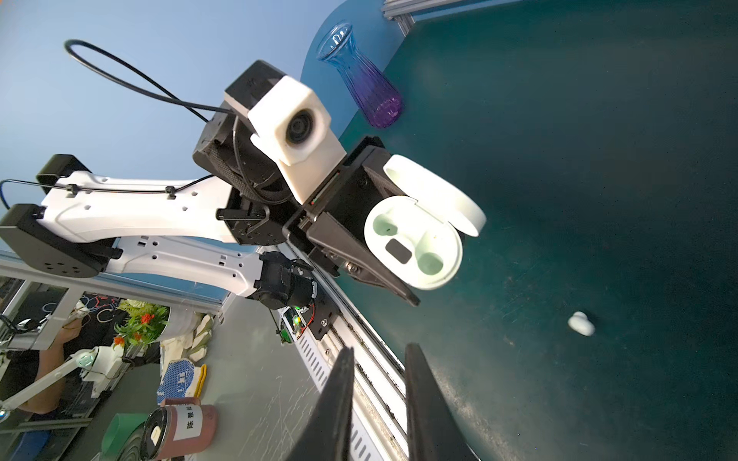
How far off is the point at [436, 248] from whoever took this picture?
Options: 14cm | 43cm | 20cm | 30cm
14cm
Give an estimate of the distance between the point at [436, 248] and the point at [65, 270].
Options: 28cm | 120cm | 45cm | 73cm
45cm
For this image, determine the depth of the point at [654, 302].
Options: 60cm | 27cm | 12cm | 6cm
27cm
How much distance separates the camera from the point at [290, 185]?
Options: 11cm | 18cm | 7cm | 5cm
18cm
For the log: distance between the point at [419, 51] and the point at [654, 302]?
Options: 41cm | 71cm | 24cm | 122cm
71cm
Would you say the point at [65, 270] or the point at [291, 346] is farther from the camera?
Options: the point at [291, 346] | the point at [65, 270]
the point at [291, 346]
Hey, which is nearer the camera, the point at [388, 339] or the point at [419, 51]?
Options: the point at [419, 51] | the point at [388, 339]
the point at [388, 339]
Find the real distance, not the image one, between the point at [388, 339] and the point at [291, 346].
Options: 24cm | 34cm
24cm
